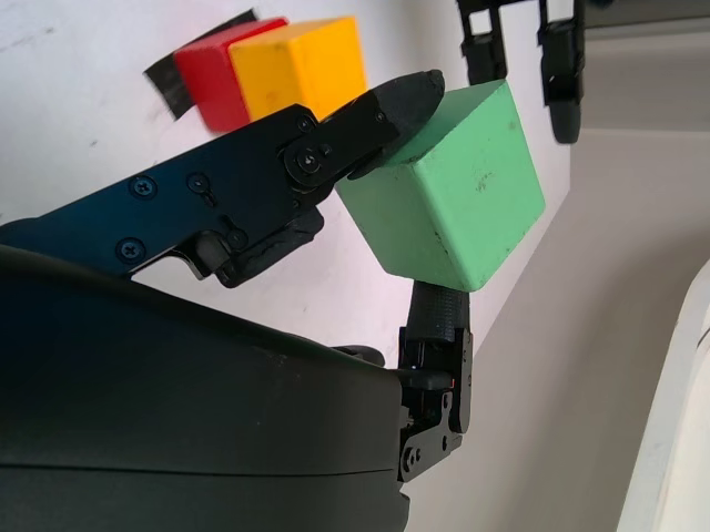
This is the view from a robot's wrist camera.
1. Between the spot at (262, 99) and the spot at (544, 286), what's closest to the camera?
The spot at (262, 99).
2. Can you tell how far the spot at (622, 402) is from the camera (centimeters)?
83.9cm.
3. How far is the spot at (537, 125) away from the spot at (544, 286) (centimeters)?
47.9cm.
